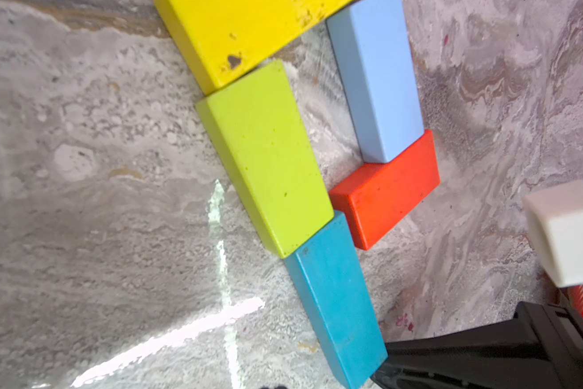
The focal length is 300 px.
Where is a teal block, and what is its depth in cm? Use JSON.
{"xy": [334, 301], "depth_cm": 13.6}
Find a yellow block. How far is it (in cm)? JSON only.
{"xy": [256, 16], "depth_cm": 9.3}
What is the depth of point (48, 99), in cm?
8.3
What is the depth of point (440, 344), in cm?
16.3
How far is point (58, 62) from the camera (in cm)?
8.2
